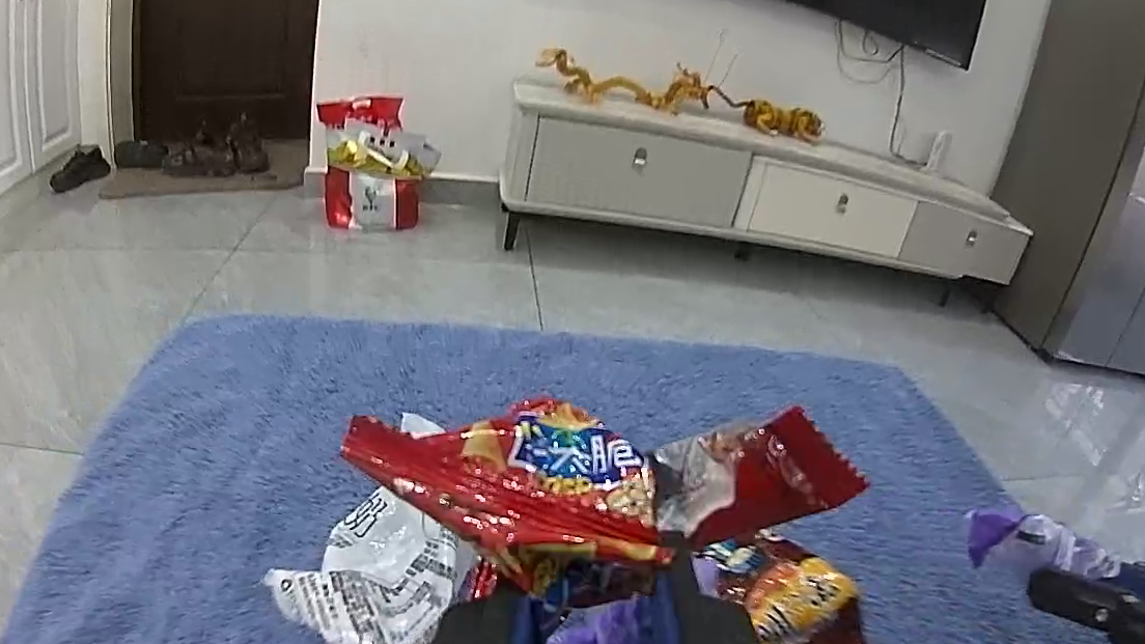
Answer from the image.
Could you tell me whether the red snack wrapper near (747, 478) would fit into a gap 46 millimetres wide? Yes.
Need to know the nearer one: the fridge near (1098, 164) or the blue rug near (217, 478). The blue rug.
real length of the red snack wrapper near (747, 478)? About 39 millimetres.
